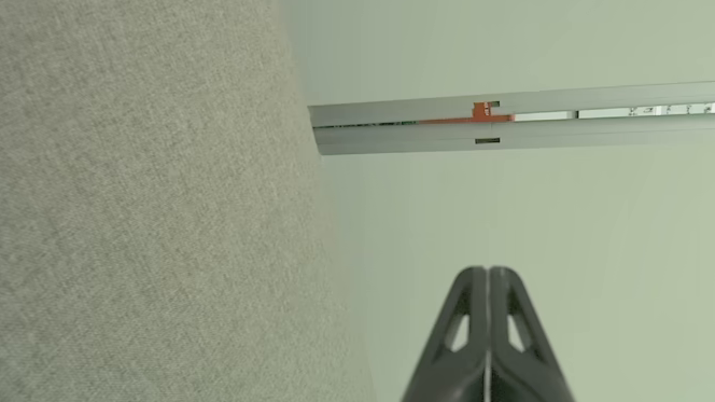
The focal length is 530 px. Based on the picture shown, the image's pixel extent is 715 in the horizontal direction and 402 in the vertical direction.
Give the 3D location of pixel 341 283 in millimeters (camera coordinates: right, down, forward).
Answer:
(-11, 71, 458)

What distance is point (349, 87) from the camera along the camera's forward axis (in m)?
0.745

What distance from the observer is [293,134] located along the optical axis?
1.252ft

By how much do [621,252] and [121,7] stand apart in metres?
0.742

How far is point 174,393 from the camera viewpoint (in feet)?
0.768

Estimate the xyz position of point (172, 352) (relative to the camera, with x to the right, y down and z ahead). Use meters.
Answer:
(-0.076, 0.064, 0.235)

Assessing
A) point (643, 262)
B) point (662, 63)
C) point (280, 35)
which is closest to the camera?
point (280, 35)

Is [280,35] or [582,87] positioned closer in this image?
[280,35]

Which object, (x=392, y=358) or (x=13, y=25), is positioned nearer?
(x=13, y=25)

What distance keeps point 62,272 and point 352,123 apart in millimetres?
600

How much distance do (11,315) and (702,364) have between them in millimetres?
1000

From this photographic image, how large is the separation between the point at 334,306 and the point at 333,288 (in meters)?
0.015

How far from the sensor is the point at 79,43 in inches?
8.18

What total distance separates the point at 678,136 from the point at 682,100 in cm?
5.4

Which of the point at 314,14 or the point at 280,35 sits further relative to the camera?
the point at 314,14

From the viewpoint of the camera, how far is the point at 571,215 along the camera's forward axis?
0.748 m

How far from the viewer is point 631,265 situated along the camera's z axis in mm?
763

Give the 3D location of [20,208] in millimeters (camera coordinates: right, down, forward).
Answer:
(-99, 3, 180)

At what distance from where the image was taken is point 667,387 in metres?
0.858

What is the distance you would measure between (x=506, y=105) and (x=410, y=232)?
0.246 metres

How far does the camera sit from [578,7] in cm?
62.6

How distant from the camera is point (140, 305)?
221mm

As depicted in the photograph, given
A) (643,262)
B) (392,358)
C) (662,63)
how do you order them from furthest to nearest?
(392,358), (643,262), (662,63)
